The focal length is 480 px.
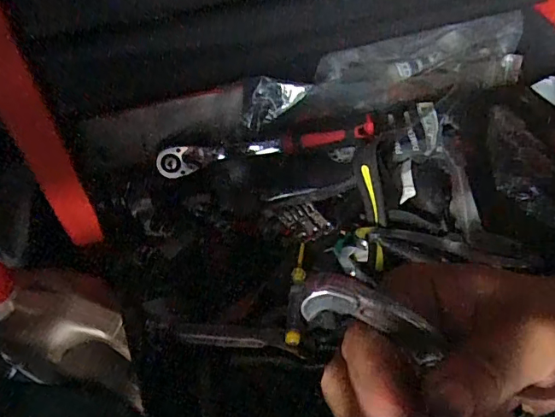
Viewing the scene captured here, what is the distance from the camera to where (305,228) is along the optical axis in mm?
545

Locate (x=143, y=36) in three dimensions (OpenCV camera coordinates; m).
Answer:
(-0.130, -0.168, 0.470)

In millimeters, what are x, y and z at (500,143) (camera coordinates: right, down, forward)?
(248, -73, 536)

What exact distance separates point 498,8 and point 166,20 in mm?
407

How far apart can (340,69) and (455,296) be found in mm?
412

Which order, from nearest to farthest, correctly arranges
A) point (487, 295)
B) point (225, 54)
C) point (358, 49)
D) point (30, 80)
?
point (487, 295) → point (30, 80) → point (225, 54) → point (358, 49)

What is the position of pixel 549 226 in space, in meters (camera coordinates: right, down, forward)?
(0.280, 0.018, 0.497)

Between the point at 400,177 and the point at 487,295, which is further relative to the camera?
the point at 400,177

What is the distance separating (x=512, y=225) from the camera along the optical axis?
0.501m

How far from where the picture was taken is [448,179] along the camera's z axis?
545 millimetres

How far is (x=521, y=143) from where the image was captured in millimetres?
537

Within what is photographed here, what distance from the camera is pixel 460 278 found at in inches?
8.22

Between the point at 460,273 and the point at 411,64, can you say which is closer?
the point at 460,273

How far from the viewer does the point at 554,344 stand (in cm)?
18.1

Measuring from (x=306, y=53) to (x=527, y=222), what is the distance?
11.53 inches

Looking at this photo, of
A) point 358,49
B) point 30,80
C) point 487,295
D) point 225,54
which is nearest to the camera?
point 487,295

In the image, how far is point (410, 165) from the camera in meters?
0.542

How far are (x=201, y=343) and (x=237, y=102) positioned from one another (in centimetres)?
27.0

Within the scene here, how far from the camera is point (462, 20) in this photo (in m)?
0.595

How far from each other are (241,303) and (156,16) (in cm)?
29.2

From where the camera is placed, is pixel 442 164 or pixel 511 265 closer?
pixel 511 265

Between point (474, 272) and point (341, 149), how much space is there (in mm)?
366

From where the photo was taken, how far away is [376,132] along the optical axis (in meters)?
0.586
